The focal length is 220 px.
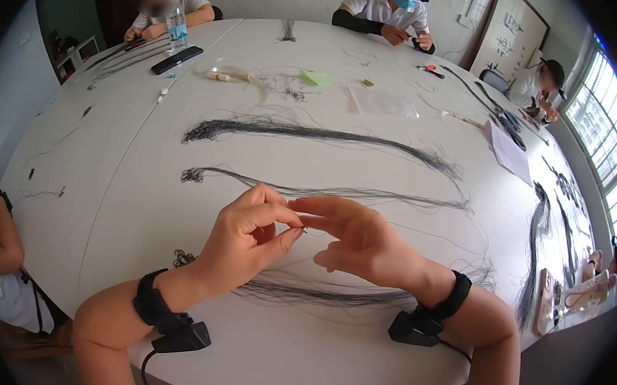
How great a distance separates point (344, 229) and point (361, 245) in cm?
3.6

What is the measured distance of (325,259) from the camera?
20.1 centimetres

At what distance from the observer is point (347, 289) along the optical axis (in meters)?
0.249

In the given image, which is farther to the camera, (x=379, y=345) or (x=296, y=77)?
(x=296, y=77)

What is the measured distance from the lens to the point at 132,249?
0.230 meters

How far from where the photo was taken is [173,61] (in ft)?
1.655

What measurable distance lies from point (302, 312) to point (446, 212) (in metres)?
0.283

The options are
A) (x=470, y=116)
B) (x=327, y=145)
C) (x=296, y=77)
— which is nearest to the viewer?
(x=327, y=145)

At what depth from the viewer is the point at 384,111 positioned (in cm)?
42.8

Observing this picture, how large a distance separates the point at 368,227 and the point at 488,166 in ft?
1.485

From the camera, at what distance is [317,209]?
22.1 centimetres

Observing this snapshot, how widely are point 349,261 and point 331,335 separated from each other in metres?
0.111

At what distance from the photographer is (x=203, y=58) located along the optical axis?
1.670 feet

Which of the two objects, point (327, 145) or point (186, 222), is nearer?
point (186, 222)

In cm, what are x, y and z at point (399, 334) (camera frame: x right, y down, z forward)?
(10.0, 15.2, 18.7)

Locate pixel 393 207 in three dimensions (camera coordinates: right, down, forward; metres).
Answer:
(0.128, 0.022, 0.314)

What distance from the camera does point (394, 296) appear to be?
0.249m

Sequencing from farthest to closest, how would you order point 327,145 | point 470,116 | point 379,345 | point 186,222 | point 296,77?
point 470,116 → point 296,77 → point 327,145 → point 186,222 → point 379,345

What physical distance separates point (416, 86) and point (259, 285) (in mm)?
625

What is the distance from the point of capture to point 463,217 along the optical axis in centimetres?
32.3

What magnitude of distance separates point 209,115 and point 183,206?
185 millimetres

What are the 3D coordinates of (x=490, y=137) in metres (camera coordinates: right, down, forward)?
(0.532, -0.165, 0.466)
